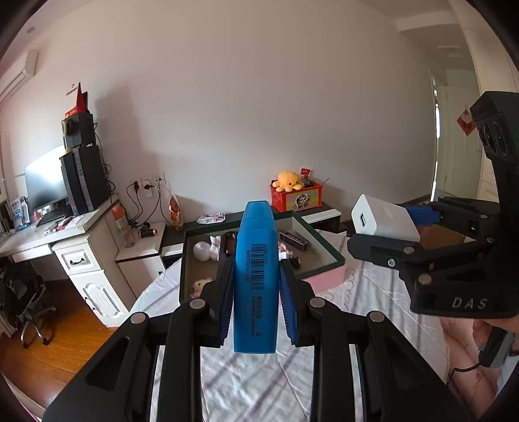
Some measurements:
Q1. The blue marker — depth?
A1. around 10.3 cm

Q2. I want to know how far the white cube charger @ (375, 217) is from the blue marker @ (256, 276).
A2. around 8.7 cm

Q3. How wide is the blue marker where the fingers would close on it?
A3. around 2.3 cm

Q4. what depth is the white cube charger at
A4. around 11.8 cm

